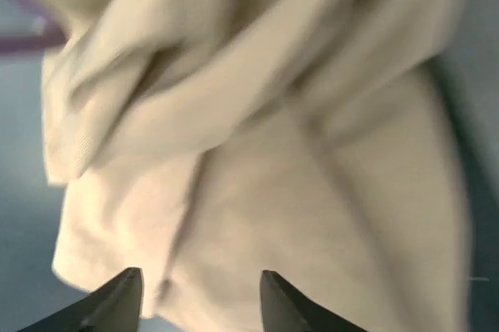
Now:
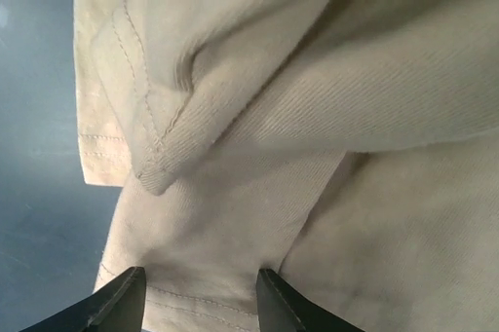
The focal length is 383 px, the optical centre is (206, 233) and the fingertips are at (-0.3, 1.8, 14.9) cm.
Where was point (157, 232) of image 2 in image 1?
[87, 212]
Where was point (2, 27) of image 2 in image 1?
out of view
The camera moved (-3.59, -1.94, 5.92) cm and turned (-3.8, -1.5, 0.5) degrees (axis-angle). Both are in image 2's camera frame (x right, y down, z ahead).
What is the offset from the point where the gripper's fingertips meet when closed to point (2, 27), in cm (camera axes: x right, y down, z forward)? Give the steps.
Same point in image 1: out of view, so can't triangulate
Estimated depth ~ 17.4 cm
Right of the camera ~ -9.4 cm
Down from the camera ~ -9.5 cm
From the fingertips = (right, down, depth) - fingertips = (-9.4, -9.5, 17.4) - (-0.3, 1.8, 14.9) = (-9.1, -11.3, 2.5) cm
Between the fingers? no
